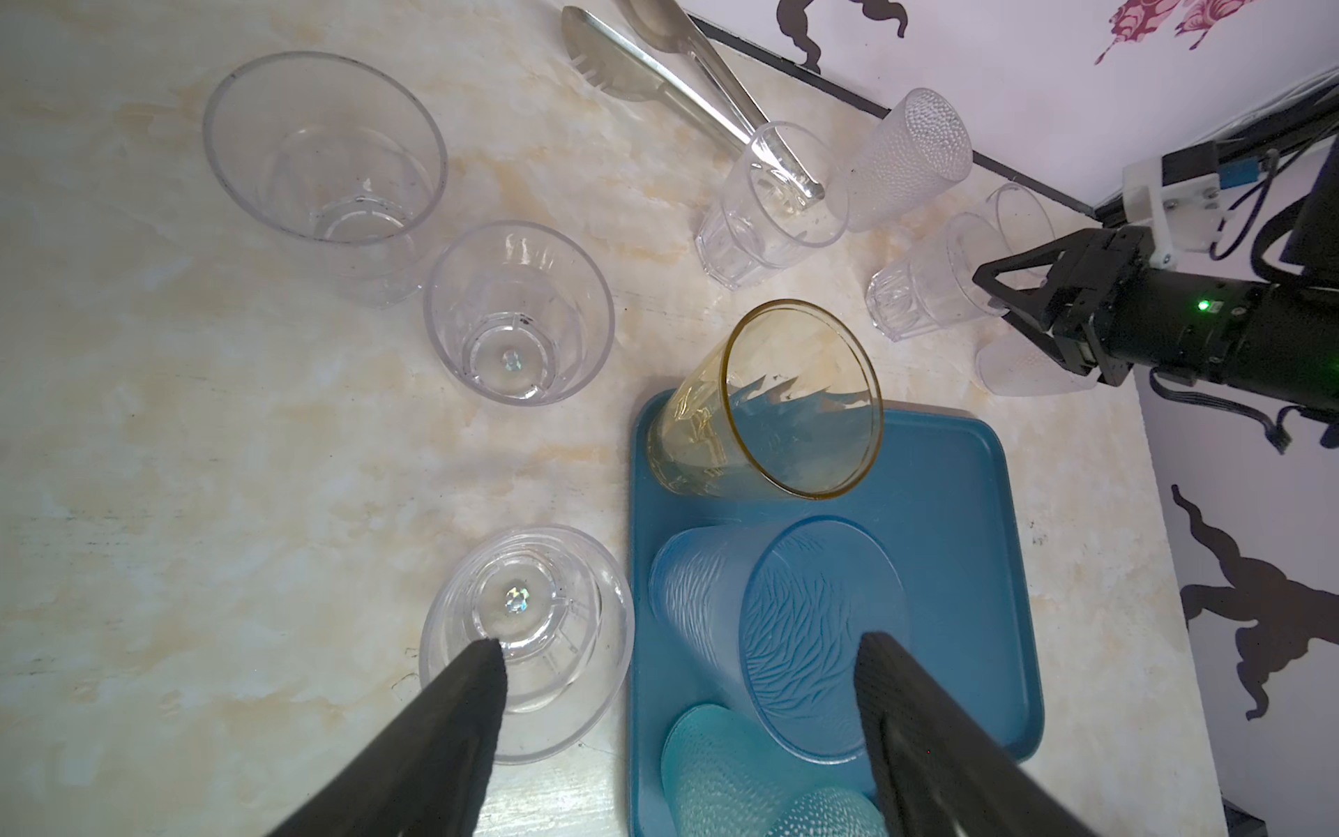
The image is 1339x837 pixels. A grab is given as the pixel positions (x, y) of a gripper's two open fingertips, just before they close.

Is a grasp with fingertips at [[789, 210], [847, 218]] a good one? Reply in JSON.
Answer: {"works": true}

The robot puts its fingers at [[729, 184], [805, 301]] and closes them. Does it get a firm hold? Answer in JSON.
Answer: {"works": false, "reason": "finger_hits_object"}

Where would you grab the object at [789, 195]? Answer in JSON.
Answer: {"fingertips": [[723, 163], [815, 262]]}

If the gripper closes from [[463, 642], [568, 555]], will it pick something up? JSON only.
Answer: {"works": false, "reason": "too_narrow"}

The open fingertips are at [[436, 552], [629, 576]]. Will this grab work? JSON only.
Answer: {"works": false, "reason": "blocked"}

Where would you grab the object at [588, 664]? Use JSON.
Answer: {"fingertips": [[474, 735], [580, 525]]}

